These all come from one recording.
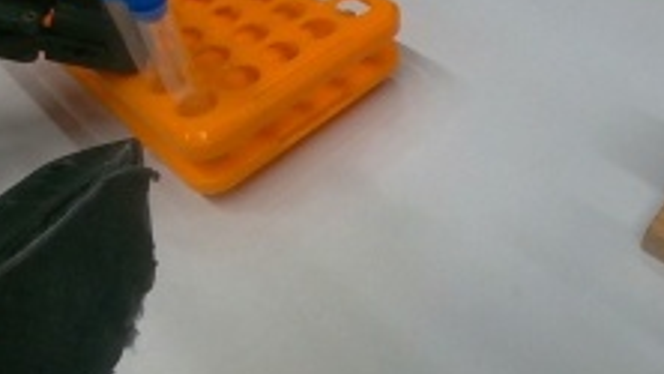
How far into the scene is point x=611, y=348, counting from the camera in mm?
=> 231
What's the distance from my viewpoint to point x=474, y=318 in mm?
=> 247
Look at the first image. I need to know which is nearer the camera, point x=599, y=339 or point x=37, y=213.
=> point x=37, y=213
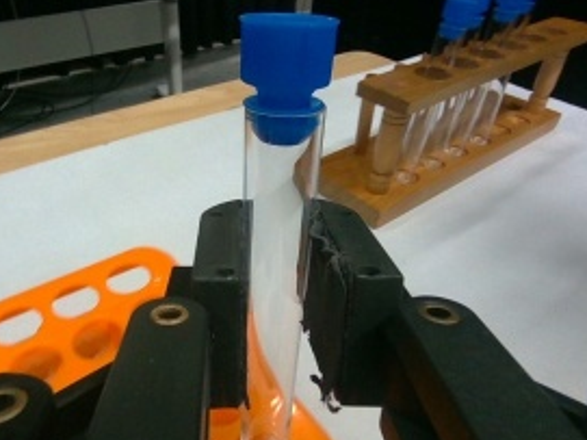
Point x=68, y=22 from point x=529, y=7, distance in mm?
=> 1549
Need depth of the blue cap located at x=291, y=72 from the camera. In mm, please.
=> 57
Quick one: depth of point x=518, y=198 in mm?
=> 348
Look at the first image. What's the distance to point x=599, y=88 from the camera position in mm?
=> 316
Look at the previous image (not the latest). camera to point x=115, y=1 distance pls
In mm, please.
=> 244
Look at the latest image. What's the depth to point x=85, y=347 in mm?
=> 158
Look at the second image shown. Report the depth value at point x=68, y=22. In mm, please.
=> 1473
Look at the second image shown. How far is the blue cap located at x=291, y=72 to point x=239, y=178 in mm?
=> 285
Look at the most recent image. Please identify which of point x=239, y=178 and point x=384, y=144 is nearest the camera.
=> point x=384, y=144
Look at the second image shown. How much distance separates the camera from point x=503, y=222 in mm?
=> 323
